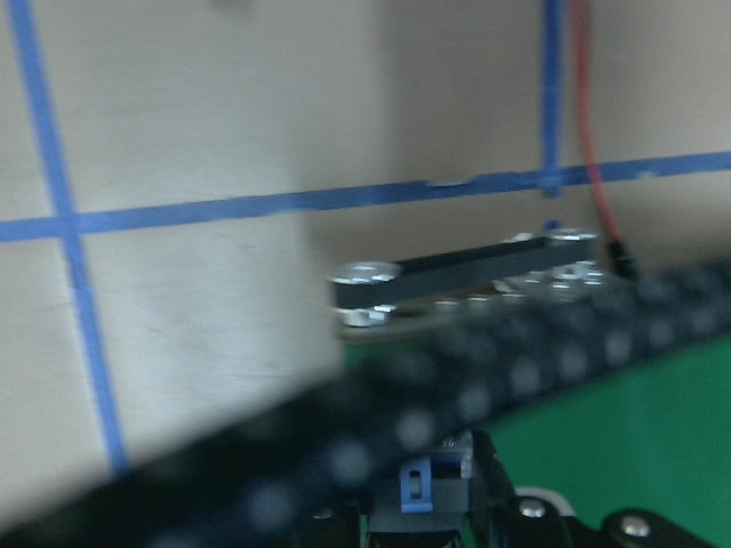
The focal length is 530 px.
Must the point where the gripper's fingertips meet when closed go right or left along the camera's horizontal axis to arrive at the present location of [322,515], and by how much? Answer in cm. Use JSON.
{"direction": "left", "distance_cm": 2.2}

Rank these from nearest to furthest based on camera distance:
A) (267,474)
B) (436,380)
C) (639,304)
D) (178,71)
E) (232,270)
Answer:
(267,474), (436,380), (639,304), (178,71), (232,270)

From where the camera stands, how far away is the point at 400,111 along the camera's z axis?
0.255m

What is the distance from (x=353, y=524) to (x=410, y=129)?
19.0 cm

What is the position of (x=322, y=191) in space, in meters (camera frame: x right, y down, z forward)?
(-0.023, -0.042, 0.261)

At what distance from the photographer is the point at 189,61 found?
0.786 ft

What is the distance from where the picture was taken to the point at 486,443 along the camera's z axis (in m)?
0.149

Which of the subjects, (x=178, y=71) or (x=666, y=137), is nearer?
(x=178, y=71)

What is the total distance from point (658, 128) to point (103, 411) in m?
0.324

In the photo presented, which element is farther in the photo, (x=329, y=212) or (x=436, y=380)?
(x=329, y=212)

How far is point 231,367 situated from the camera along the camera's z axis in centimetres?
28.0

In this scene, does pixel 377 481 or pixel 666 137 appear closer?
pixel 377 481

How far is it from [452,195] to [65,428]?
0.778 ft

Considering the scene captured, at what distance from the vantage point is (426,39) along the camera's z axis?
0.248m

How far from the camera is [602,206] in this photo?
0.278 meters

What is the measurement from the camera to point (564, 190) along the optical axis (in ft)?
0.898

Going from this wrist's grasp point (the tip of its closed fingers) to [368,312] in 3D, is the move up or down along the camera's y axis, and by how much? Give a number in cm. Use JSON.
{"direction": "up", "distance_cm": 4.3}

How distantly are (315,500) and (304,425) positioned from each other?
1.9 cm

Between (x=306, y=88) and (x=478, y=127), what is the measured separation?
3.35 inches

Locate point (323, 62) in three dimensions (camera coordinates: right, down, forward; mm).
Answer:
(-21, -99, 246)

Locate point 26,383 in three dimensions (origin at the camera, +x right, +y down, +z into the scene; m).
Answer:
(-0.175, 0.055, 0.271)

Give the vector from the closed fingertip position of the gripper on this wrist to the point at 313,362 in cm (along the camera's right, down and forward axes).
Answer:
(-4.2, -1.1, 12.4)

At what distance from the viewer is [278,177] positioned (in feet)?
0.844

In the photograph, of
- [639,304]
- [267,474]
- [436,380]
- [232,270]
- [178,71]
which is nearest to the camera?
[267,474]

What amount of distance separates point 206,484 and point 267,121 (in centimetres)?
18.1

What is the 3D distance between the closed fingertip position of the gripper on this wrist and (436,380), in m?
0.034

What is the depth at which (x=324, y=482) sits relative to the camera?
12.1 cm
